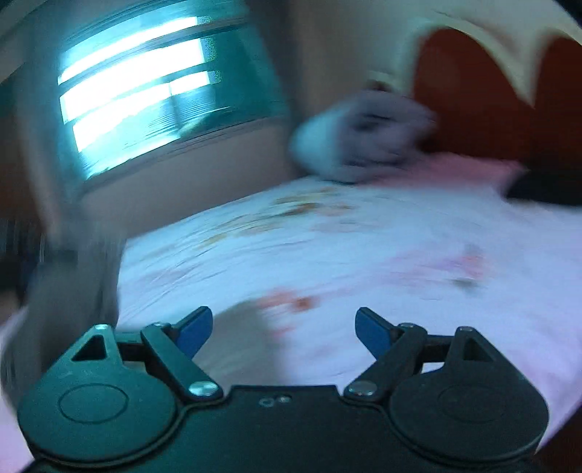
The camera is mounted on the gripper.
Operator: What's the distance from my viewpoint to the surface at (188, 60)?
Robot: 159.7 cm.
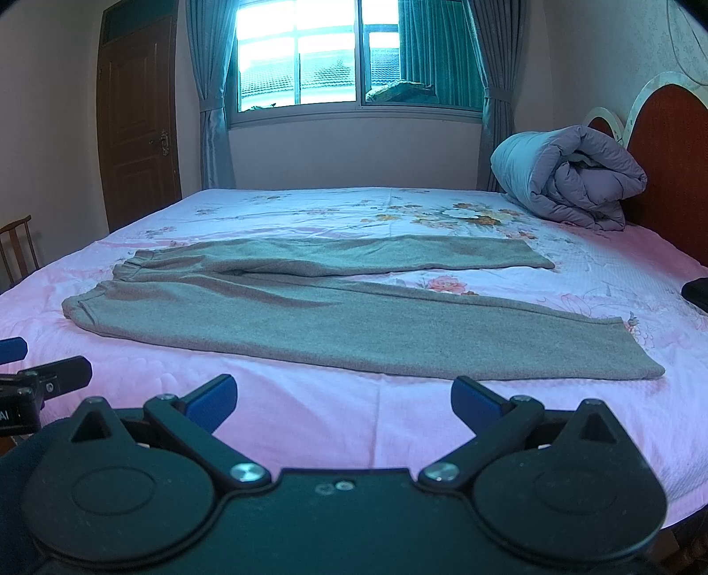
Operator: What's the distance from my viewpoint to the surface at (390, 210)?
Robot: 96.9 cm.
